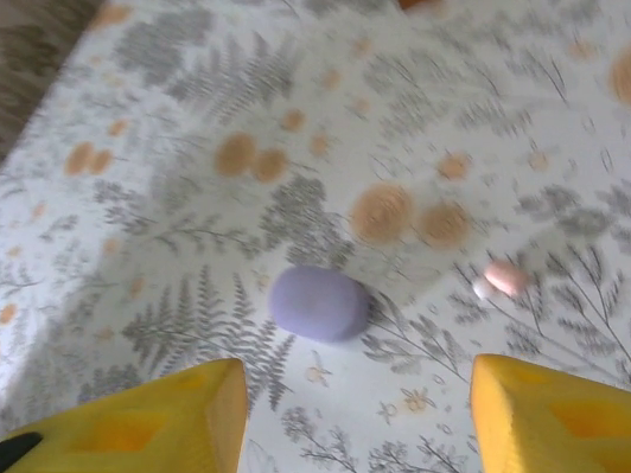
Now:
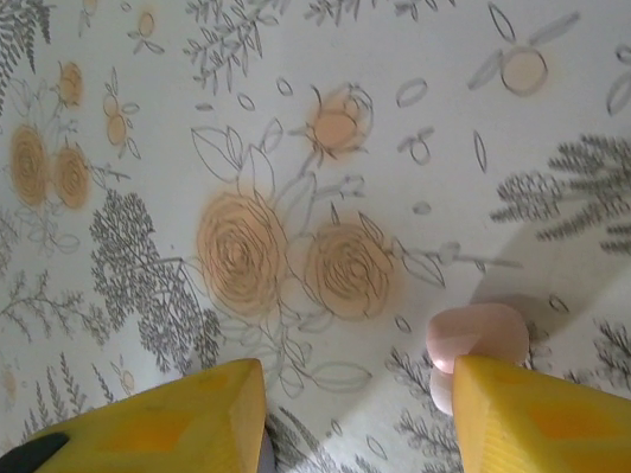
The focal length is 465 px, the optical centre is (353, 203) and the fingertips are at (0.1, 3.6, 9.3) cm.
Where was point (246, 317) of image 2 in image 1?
[373, 245]
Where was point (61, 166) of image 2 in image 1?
[263, 158]
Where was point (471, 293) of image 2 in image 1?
[499, 239]
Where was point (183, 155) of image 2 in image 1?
[360, 166]
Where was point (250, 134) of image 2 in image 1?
[406, 162]
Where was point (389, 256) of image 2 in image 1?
[464, 221]
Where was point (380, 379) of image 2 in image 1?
[444, 275]
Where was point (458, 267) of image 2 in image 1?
[495, 228]
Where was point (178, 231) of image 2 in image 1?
[341, 201]
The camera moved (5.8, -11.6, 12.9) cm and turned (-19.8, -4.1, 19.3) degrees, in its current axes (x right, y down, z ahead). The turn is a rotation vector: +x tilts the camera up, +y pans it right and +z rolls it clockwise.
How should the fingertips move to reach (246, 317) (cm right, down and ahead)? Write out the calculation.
In image 1: (373, 245)
Lens distortion: small
With the camera's turn undone = (373, 245) rotated by (19.8, 4.1, -19.3) degrees = (393, 69)
Disparity in y = 69 - 317 = -248 px
Pixels from centre = 69 - 203 = -134 px
Depth = (focal length * move down - pixels from centre * move ahead) / disparity = (465 * (-11.6) - (-134) * 12.9) / (-248) = (-5394 - (-1728.6)) / (-248) = -3665.4 / (-248) = 14.8 cm
Right of the camera = (x - centre x) * depth / focal length = (246 - 353) * 14.8 / 465 = -3.4 cm
Down from the camera = (y - centre y) * depth / focal length = (317 - 203) * 14.8 / 465 = 3.6 cm
From the fingertips = (right, down, depth) - fingertips = (-3.4, 3.6, 14.8) - (0.1, 3.6, 9.3) = (-3.5, 0.0, 5.5) cm
Between the fingers? no
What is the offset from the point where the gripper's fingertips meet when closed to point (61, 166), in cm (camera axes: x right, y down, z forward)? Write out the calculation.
In image 1: (263, 158)
Lens distortion: small
With the camera's turn undone = (263, 158) rotated by (19.8, 4.1, -19.3) degrees = (252, 19)
Disparity in x = 252 - 61 = 191 px
Pixels from centre = 252 - 353 = -101 px
Depth = (focal length * move right - pixels from centre * move ahead) / disparity = (465 * 5.8 - (-101) * 12.9) / 191 = (2697 - (-1302.9)) / 191 = 3999.9 / 191 = 20.9 cm
Right of the camera ≈ -13.3 cm
Down from the camera ≈ -1.7 cm
From the fingertips = (right, down, depth) - fingertips = (-13.3, -1.7, 20.9) - (0.1, 3.6, 9.3) = (-13.4, -5.3, 11.6) cm
Between the fingers? no
